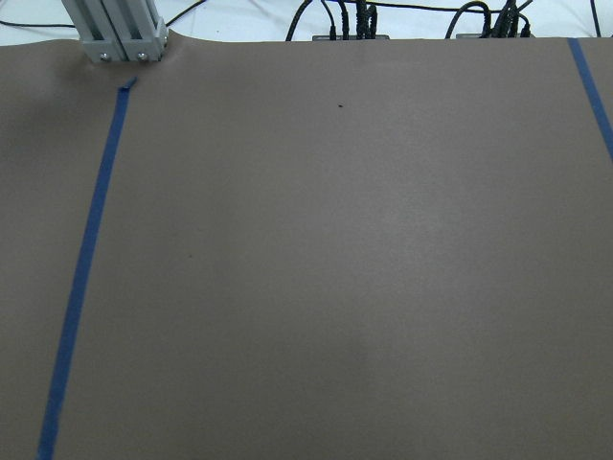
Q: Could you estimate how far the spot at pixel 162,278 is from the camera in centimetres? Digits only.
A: 30.5
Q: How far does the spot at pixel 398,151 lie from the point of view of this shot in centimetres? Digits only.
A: 35.2
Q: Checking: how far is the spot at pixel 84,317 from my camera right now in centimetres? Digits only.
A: 29.3
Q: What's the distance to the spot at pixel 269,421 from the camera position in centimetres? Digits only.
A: 26.3
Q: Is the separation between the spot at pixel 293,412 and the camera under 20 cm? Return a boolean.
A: False
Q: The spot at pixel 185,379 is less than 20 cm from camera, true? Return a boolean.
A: False
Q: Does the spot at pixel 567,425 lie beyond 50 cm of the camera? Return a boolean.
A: False
